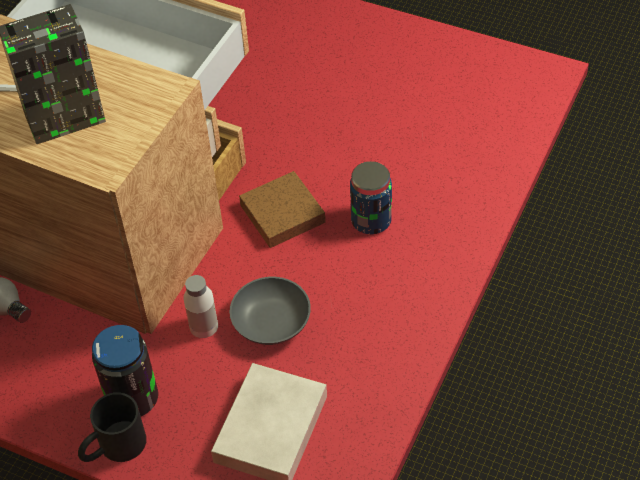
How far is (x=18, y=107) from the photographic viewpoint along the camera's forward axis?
182.6cm

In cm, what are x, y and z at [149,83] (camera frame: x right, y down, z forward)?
(-24.1, -22.1, 184.5)

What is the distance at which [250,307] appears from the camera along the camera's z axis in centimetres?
199.9

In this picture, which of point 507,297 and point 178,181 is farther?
point 507,297

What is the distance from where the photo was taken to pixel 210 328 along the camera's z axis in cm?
196.3

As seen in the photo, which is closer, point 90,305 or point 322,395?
point 322,395

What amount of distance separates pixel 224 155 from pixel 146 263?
0.919 feet

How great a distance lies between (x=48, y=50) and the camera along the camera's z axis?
166.8 centimetres

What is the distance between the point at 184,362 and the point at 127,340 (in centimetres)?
16.1

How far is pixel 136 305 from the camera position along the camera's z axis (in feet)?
6.325

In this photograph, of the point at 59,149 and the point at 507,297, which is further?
the point at 507,297

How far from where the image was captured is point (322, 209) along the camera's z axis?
6.847 feet

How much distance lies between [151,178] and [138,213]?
52 millimetres

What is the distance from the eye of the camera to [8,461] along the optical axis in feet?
8.358

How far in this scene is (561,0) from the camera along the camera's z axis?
3298mm

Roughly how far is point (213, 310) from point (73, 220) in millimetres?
258

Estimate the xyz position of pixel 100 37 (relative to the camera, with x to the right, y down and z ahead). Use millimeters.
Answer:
(-346, -319, 2058)
